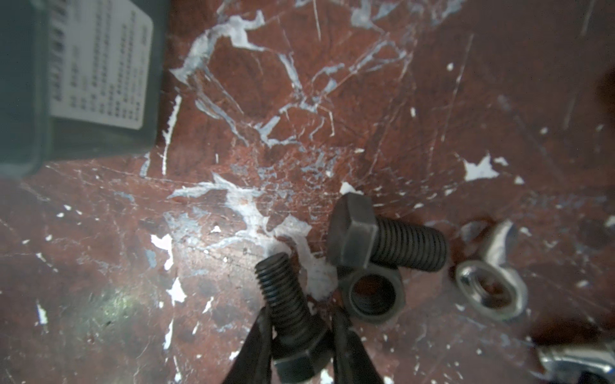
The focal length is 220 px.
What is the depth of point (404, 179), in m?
0.087
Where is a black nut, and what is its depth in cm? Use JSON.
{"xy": [370, 287], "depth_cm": 9.3}
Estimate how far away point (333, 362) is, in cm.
7.1
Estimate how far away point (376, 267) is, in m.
0.078
